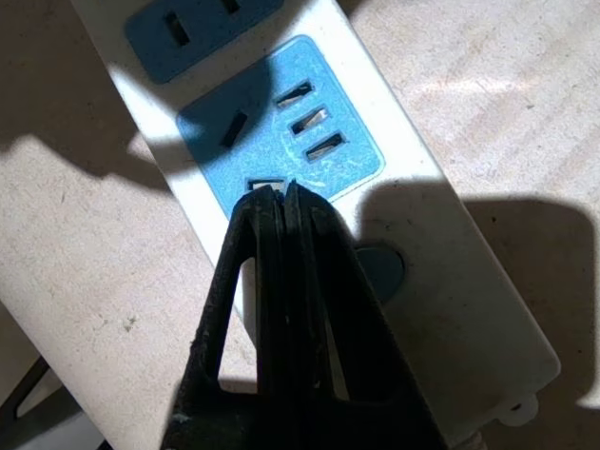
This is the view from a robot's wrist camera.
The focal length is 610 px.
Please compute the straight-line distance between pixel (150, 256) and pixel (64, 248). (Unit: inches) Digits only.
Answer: 1.0
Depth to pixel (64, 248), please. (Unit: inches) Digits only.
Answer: 6.5
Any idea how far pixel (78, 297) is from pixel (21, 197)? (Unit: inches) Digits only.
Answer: 1.3
